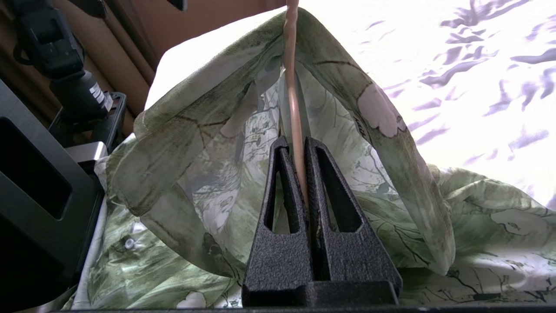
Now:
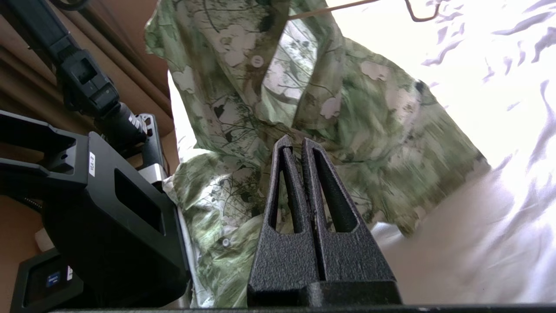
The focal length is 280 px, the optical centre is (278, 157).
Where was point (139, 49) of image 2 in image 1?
[152, 44]
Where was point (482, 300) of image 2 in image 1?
out of view
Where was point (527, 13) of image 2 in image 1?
out of view
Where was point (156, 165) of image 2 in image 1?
[100, 143]
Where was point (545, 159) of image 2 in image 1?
out of view
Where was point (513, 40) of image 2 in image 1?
[538, 69]
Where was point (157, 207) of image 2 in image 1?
[70, 187]
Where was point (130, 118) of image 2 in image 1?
[92, 89]
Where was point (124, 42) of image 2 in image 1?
[139, 33]
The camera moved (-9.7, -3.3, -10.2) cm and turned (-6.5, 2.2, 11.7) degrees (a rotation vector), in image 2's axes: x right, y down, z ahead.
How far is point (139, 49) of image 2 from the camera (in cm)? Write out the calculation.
Match in image 1: (152, 44)
Lens distortion: small
Without the rotation = (152, 44) rotated by (6.5, -2.2, -11.7) degrees = (107, 34)
Shift in x = 107 - 139 = -32 px
Pixels from centre = 107 - 278 = -171 px
Depth = (focal length × move right - pixels from centre × move ahead) / shift = (280 × (-9.7) - (-171) × (-10.2)) / (-32) = (-2716 - 1744.2) / (-32) = -4460.2 / (-32) = 139.4 cm
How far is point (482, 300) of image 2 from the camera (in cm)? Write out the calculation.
Match in image 1: out of view, so can't triangulate
Depth by eye ≈ 30.4 cm
